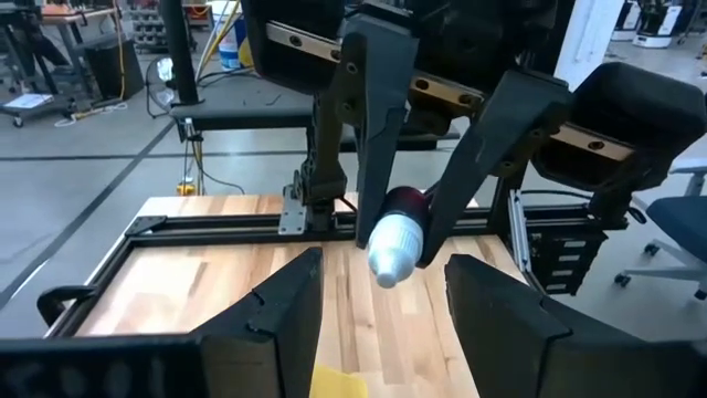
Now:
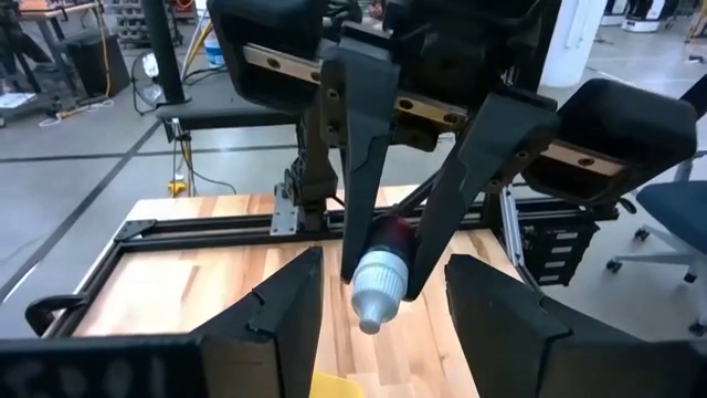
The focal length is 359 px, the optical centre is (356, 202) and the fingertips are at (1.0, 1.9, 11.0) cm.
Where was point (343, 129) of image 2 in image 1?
[359, 104]
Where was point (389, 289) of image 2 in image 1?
[406, 248]
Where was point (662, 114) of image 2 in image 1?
[673, 94]
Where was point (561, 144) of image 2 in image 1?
[573, 127]
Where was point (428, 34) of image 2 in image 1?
[447, 14]
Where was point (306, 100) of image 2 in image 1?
[323, 84]
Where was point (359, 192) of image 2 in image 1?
[377, 158]
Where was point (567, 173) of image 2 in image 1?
[576, 160]
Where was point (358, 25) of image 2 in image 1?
[379, 5]
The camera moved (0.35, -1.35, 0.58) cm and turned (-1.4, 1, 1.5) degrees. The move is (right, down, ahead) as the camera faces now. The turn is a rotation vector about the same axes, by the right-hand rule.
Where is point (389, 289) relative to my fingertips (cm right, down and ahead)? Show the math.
Match in image 1: (406, 248)
Lens distortion: small
Without the rotation = (406, 248) rotated by (1.4, -1, -1.5) degrees = (401, 238)
Disparity in y = 238 - 289 = -51 px
Pixels from centre = 238 - 202 = 36 px
Depth = (focal length × move down - pixels from centre × move ahead) / disparity = (359 × (-1.35) - 36 × 0.58) / (-51) = (-484.65 - 20.88) / (-51) = -505.53 / (-51) = 9.9 cm
Right of the camera = (x - centre x) × depth / focal length = (389 - 356) × 9.9 / 359 = 0.9 cm
Down from the camera = (y - centre y) × depth / focal length = (289 - 202) × 9.9 / 359 = 2.4 cm
From the fingertips = (right, down, depth) - fingertips = (0.9, 2.4, 9.9) - (1.0, 1.9, 11.0) = (-0.1, 0.5, -1.1) cm
Between the fingers? yes
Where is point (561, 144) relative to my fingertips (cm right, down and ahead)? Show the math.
Match in image 1: (573, 127)
Lens distortion: small
Without the rotation = (573, 127) rotated by (1.4, -1, -1.5) degrees = (564, 113)
Disparity in y = 113 - 144 = -31 px
Pixels from centre = 113 - 202 = -89 px
Depth = (focal length × move down - pixels from centre × move ahead) / disparity = (359 × (-1.35) - (-89) × 0.58) / (-31) = (-484.65 - (-51.62)) / (-31) = -433.03 / (-31) = 14.0 cm
Right of the camera = (x - centre x) × depth / focal length = (561 - 356) × 14.0 / 359 = 8.0 cm
Down from the camera = (y - centre y) × depth / focal length = (144 - 202) × 14.0 / 359 = -2.3 cm
From the fingertips = (right, down, depth) - fingertips = (8.0, -2.3, 14.0) - (1.0, 1.9, 11.0) = (7.0, -4.2, 3.0) cm
Between the fingers? no
